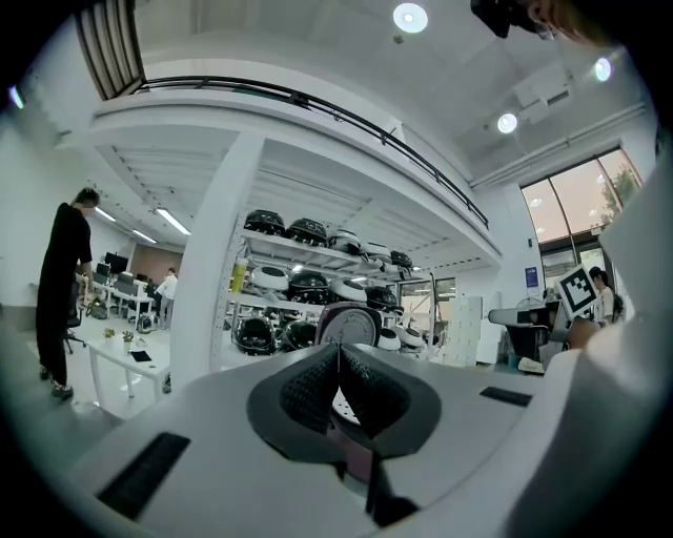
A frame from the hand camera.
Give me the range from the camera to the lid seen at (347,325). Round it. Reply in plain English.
Measured from the camera, the lid seen at (347,325) is 2 feet away.
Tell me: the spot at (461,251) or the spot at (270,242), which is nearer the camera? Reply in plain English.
Depth-wise, of the spot at (461,251) and the spot at (270,242), the nearer is the spot at (270,242).
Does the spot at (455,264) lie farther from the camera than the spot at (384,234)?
Yep
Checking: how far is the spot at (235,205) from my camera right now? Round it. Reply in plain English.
In camera coordinates, the spot at (235,205) has a depth of 3 feet.
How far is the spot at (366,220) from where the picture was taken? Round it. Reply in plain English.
Seen from the camera, the spot at (366,220) lies at a depth of 8 feet.
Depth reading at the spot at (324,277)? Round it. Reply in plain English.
The distance between the camera and the spot at (324,277) comes out to 4 feet.
